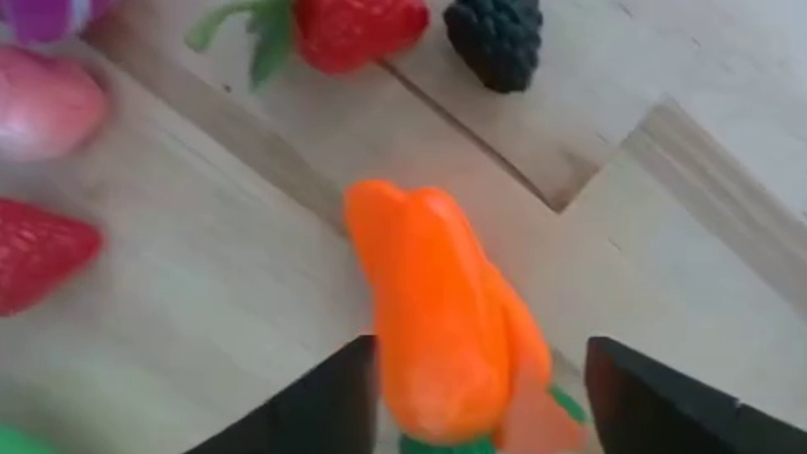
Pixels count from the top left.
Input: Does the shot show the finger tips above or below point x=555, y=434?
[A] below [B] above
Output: B
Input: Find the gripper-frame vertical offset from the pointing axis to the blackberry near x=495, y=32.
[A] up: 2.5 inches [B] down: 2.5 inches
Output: A
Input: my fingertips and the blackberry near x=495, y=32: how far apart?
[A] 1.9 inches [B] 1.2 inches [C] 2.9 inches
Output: C
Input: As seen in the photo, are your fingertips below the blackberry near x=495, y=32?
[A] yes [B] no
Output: A
